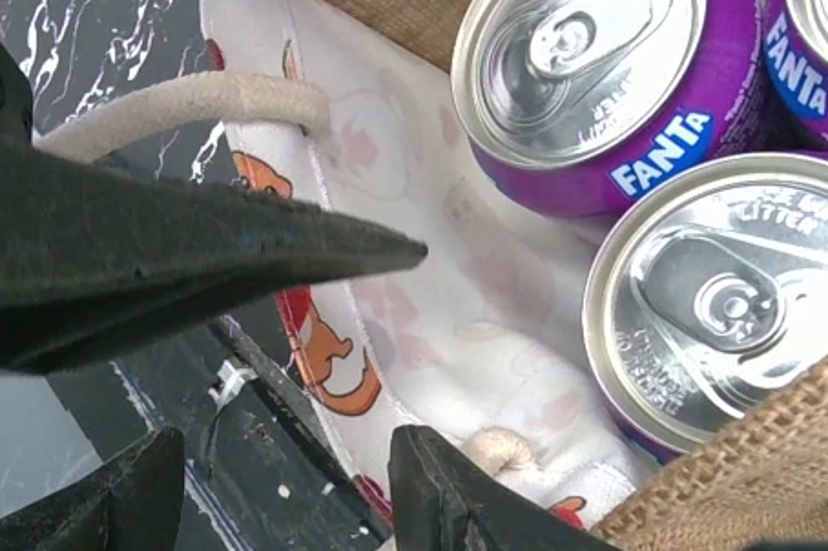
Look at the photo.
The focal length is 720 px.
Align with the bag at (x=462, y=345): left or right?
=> right
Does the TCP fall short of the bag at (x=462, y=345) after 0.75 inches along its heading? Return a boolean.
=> true
